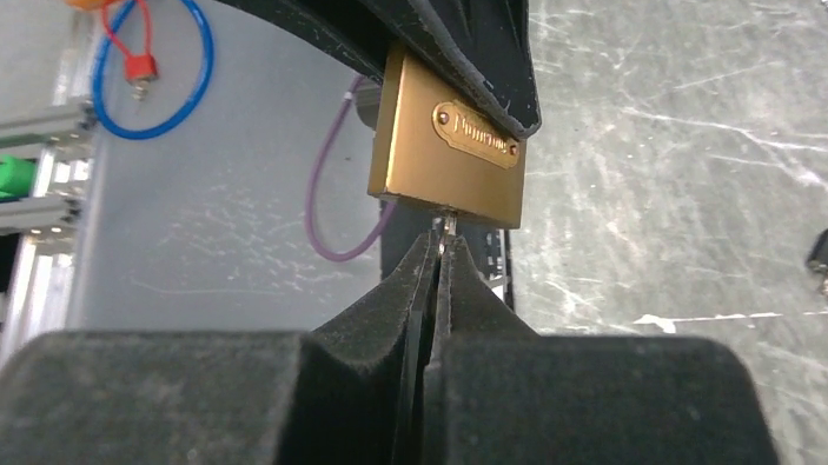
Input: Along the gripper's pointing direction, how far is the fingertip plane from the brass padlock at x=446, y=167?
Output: 1.1 cm
